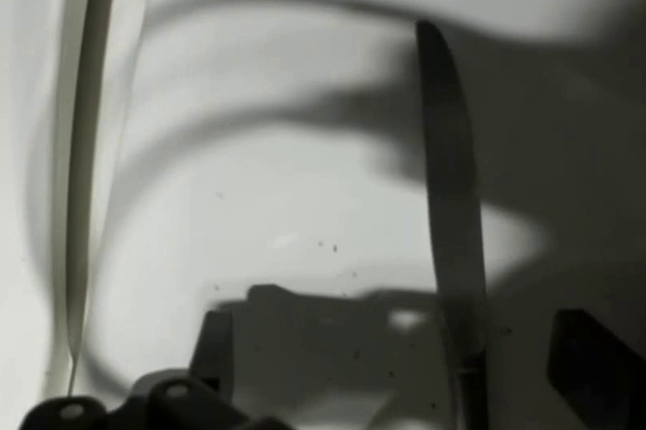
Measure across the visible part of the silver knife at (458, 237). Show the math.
Actual size ≈ 1.7 cm
Endpoints: (430, 240), (482, 236)
Size in pixels = √((482 - 430)² + (240 - 236)²) = 52 px
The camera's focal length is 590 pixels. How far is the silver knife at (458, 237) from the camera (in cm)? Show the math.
Depth = focal length · actual size / size in pixels = 590 · 1.7 / 52 = 19.3 cm
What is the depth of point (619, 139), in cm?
20.3
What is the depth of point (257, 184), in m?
0.19
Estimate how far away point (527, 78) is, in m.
0.20
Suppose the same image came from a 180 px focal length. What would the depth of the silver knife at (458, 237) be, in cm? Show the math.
Depth = focal length · actual size / size in pixels = 180 · 1.7 / 52 = 5.9 cm
